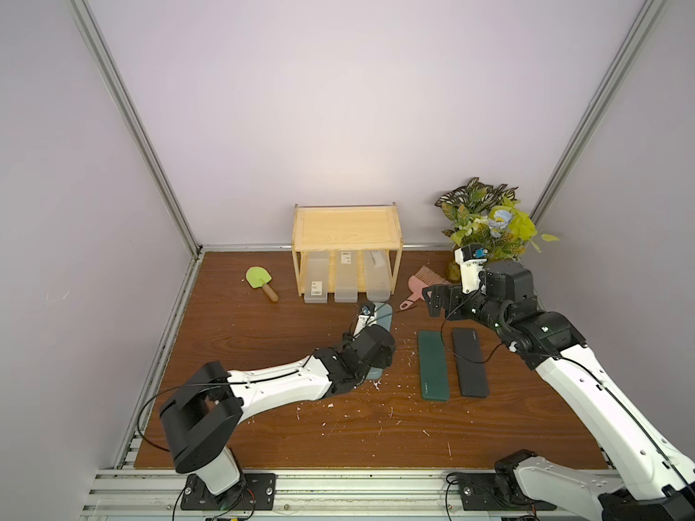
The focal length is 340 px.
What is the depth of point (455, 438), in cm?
82.2
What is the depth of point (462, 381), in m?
0.893
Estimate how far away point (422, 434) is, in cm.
82.9
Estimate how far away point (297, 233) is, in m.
0.986
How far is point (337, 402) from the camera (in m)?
0.879
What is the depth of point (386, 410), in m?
0.868
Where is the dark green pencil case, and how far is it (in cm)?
(433, 372), 90.3 cm
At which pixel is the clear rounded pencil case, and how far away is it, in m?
(377, 264), 1.146 m
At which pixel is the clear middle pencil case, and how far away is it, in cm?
(346, 263), 113.4 cm
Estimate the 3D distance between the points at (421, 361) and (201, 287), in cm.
74.1
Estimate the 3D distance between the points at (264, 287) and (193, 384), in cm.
65.6
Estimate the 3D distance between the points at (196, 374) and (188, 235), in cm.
83.7
